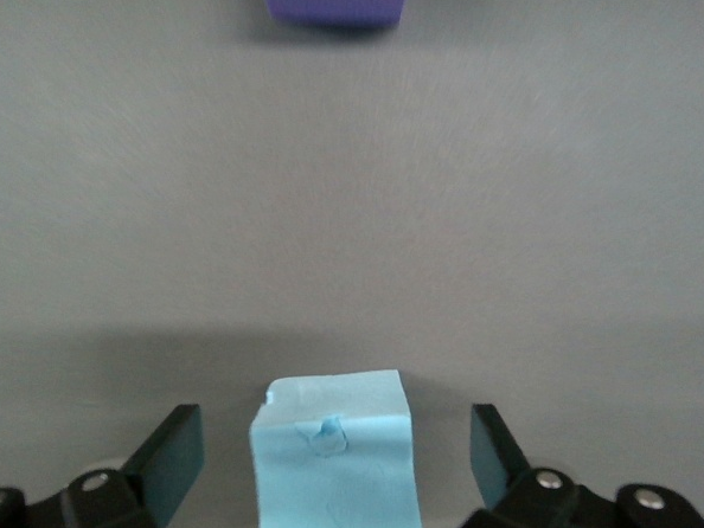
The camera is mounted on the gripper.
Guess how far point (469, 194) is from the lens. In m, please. 0.22 metres
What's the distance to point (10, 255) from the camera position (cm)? 22 centimetres
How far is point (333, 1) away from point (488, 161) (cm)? 10 centimetres
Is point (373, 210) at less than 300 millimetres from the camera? yes
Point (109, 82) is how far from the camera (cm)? 22 centimetres
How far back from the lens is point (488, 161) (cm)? 22 centimetres
